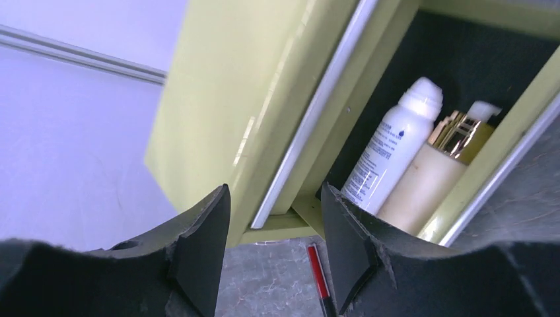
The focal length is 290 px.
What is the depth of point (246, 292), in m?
0.480
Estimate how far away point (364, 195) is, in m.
0.261
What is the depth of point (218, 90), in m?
0.220
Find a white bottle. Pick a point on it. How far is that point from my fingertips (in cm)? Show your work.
Where the fingertips would meet: pixel (275, 191), depth: about 15.0 cm
White bottle: pixel (403, 131), depth: about 23.9 cm
Ahead = object depth - fingertip depth = 23.9 - 15.0 = 8.9 cm
Right of the fingertips: about 10.6 cm
Down from the fingertips: about -4.0 cm
Total distance = sqrt(ahead^2 + right^2 + down^2) = sqrt(8.9^2 + 10.6^2 + (-4.0)^2) = 14.4 cm
